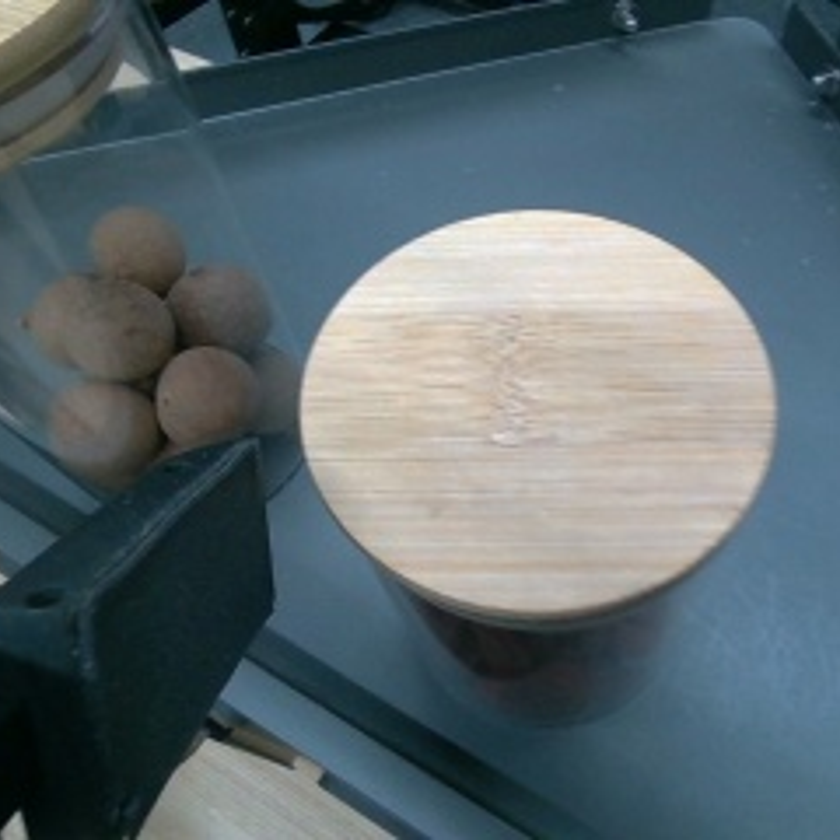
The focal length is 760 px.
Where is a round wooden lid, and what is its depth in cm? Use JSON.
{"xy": [540, 383], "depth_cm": 10.9}
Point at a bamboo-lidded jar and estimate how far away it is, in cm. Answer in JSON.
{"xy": [12, 197], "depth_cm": 10.2}
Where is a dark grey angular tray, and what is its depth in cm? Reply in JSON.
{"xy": [813, 726], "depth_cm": 16.5}
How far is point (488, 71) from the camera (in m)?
0.279
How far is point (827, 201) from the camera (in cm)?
24.5
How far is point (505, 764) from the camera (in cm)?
16.2
